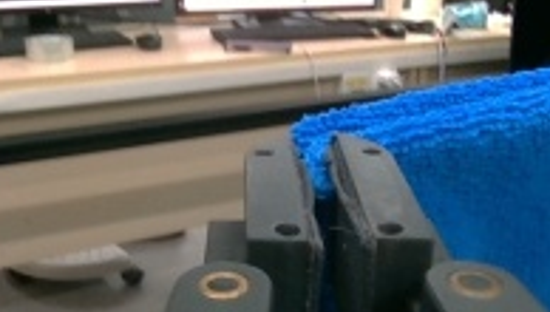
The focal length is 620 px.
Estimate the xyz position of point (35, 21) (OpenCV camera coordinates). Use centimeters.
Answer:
(-63.6, -35.7, 159.5)

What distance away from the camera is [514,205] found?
0.153 m

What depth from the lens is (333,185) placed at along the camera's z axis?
9.8cm

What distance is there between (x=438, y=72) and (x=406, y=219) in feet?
5.404

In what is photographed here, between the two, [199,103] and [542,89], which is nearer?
[542,89]

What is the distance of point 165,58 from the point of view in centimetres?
137.5

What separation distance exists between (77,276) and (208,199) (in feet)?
1.675

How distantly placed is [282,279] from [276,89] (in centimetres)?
135.9

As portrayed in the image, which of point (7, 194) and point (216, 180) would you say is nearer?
point (7, 194)

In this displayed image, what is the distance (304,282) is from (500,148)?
0.085 meters

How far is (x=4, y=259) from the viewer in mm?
1290

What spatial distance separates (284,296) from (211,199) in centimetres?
142.9

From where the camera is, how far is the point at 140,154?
4.490ft

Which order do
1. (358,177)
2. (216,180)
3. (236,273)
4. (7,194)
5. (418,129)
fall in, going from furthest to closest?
(216,180), (7,194), (418,129), (358,177), (236,273)

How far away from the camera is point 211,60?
1.352 m

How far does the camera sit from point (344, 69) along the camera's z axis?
1.483 m

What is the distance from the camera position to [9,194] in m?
1.254

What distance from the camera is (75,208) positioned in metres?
1.334

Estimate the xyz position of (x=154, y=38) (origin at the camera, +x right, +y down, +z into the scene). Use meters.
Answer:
(-0.289, -0.281, 1.452)

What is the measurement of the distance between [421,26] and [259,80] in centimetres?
60.8

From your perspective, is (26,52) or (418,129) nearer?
(418,129)

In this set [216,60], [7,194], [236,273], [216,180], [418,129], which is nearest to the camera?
[236,273]

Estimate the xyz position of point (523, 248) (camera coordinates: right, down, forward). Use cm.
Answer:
(6.3, 2.4, 15.9)
